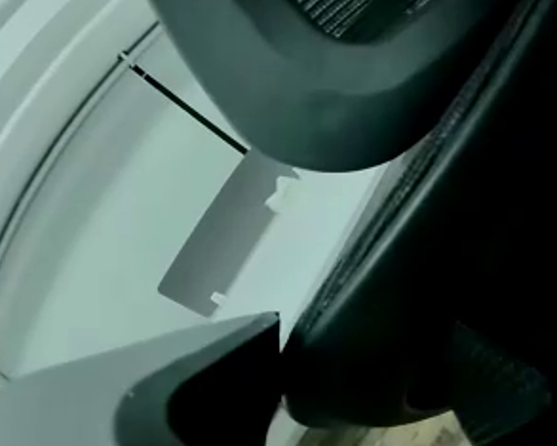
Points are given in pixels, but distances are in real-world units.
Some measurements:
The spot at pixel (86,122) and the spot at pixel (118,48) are 368 millimetres apart.
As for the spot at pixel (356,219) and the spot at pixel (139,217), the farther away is the spot at pixel (139,217).
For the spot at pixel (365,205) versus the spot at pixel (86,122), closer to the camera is the spot at pixel (365,205).
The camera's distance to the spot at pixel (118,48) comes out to 1151 millimetres.
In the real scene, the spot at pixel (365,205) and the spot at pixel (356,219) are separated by 40 millimetres, point to point.
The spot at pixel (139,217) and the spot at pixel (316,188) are 859 millimetres apart.
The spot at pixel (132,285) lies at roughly 1362 millimetres from the camera.
